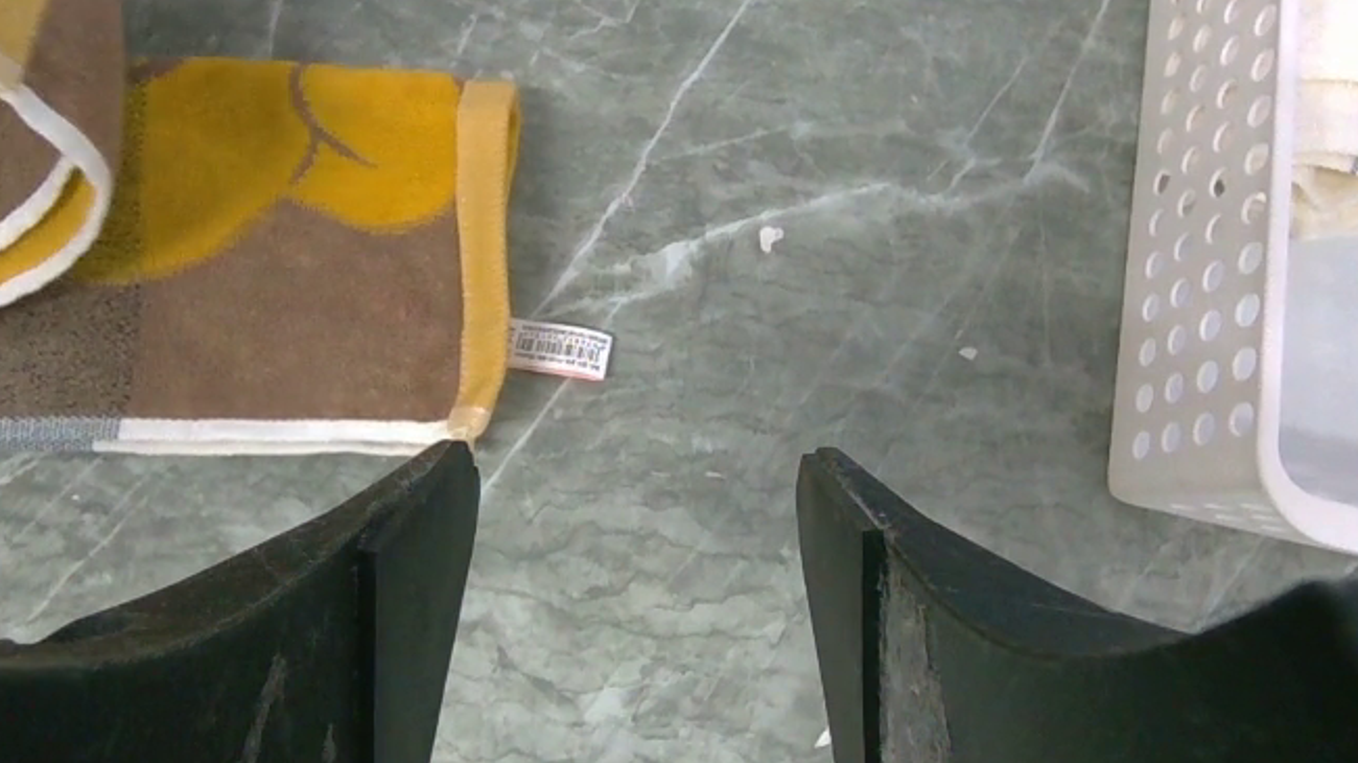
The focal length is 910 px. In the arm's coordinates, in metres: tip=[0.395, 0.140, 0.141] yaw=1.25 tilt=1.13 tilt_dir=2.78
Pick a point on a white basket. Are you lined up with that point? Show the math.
White basket: at (1254, 483)
Going straight down, the gripper lands at: (614, 526)
Offset right in the picture: about 0.152 m
Offset up in the picture: about 0.006 m
Picture right, in the arm's axes = (cos(yaw), sin(yaw)) = (cos(1.25), sin(1.25)) = (0.315, 0.949)
Picture up, in the arm's axes = (-sin(yaw), cos(yaw)) = (-0.949, 0.315)
Move = offset right * picture right + offset up * picture up = 0.152 * (0.315, 0.949) + 0.006 * (-0.949, 0.315) = (0.042, 0.146) m
New position = tip + move = (0.395, 0.140) + (0.042, 0.146) = (0.437, 0.286) m
Length of the move = sqrt(0.042^2 + 0.146^2) = 0.152 m
Lined up (within 0.02 m)? 0.152 >= 0.02, so no
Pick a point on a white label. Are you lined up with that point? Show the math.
White label: at (552, 348)
Going straight down, the gripper lands at: (614, 526)
Offset right in the picture: about -0.021 m
Offset up in the picture: about 0.055 m
Picture right, in the arm's axes = (cos(yaw), sin(yaw)) = (cos(1.25), sin(1.25)) = (0.315, 0.949)
Picture up, in the arm's axes = (-sin(yaw), cos(yaw)) = (-0.949, 0.315)
Move = offset right * picture right + offset up * picture up = -0.021 * (0.315, 0.949) + 0.055 * (-0.949, 0.315) = (-0.059, -0.003) m
New position = tip + move = (0.395, 0.140) + (-0.059, -0.003) = (0.336, 0.137) m
Length of the move = sqrt((-0.059)^2 + (-0.003)^2) = 0.059 m
Lined up (within 0.02 m)? 0.059 >= 0.02, so no
